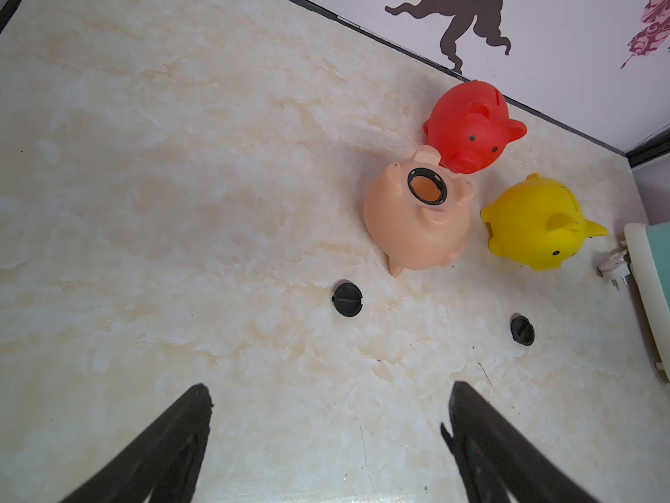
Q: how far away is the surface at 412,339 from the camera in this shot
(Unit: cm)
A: About 34.5cm
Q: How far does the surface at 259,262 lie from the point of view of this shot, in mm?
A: About 300mm
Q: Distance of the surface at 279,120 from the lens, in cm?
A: About 35.4cm
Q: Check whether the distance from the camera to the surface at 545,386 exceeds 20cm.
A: Yes
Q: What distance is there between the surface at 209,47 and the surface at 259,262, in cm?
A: About 26.9cm
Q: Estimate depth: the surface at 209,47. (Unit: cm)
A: About 34.4cm
